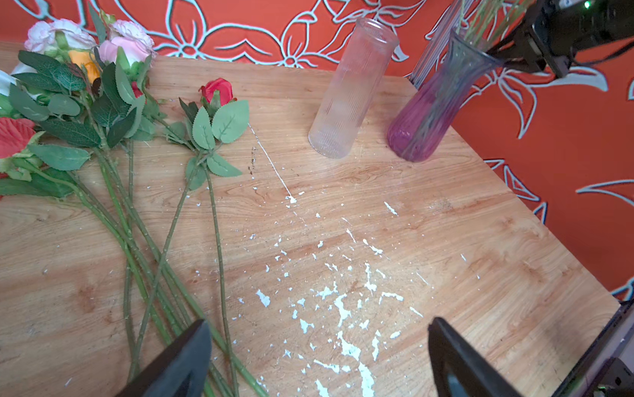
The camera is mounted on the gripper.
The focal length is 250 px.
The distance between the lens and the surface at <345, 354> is 28.8 cm.
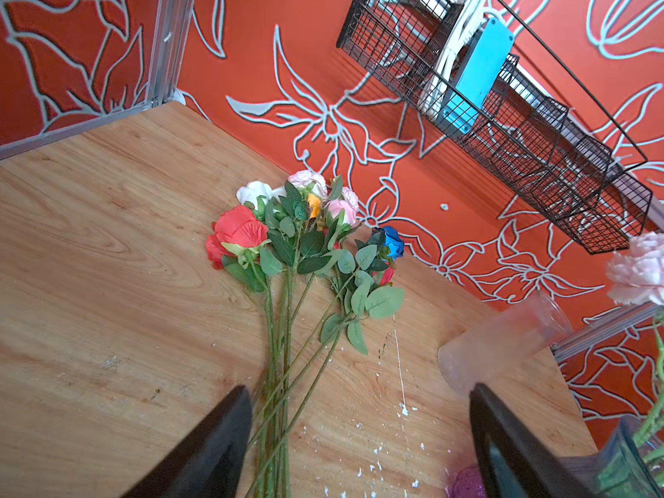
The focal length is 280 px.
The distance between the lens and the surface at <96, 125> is 50.4 cm.
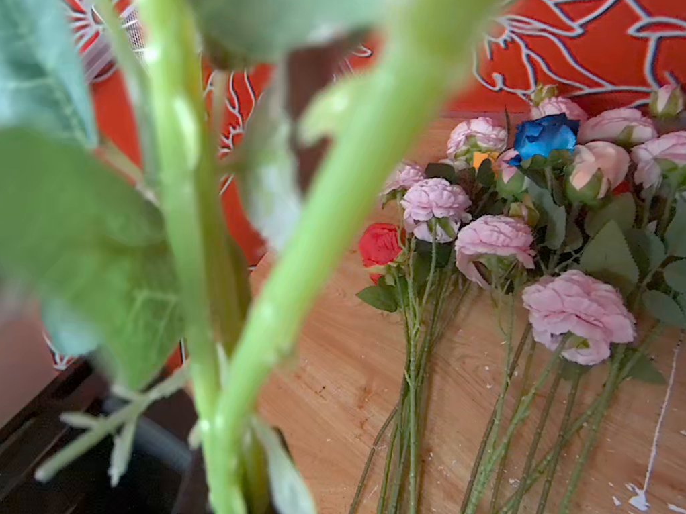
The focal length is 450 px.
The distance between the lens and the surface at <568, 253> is 51.1 cm.
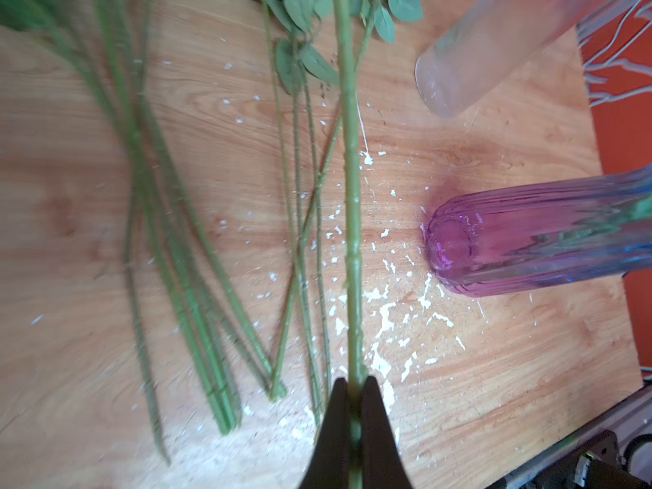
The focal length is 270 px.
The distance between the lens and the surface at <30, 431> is 18.3 cm.
